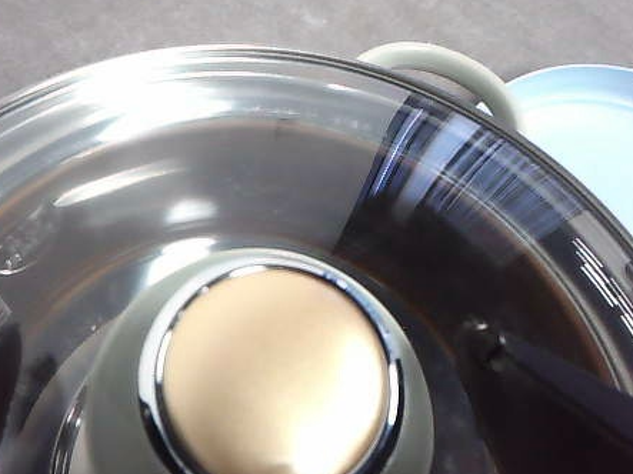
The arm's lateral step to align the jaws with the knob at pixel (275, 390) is 0.6 cm to the right.
